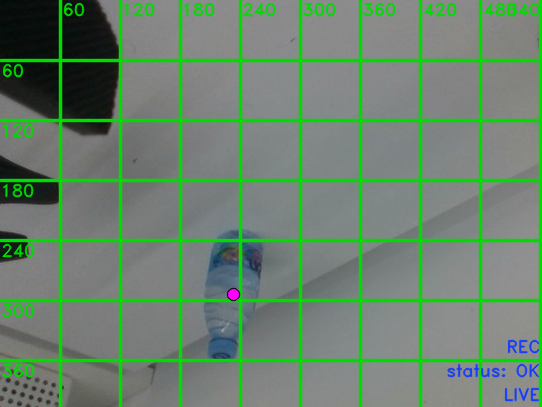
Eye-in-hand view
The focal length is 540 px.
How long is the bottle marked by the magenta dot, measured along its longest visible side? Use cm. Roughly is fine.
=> 17
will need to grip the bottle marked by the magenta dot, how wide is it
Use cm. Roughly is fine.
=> 7
